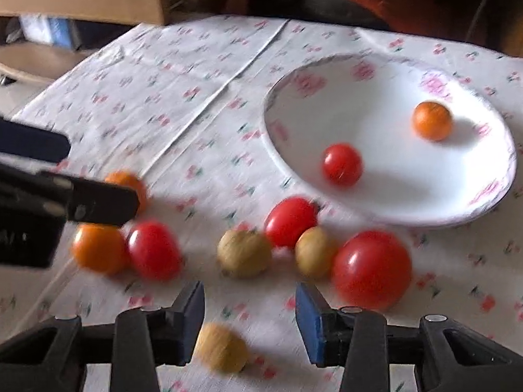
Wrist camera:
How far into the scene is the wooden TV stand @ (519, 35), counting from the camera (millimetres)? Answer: 333
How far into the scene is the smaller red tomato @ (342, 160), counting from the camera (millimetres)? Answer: 233
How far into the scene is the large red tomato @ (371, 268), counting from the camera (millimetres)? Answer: 178
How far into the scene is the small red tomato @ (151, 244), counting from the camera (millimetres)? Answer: 207
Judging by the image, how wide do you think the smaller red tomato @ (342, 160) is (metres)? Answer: 0.025
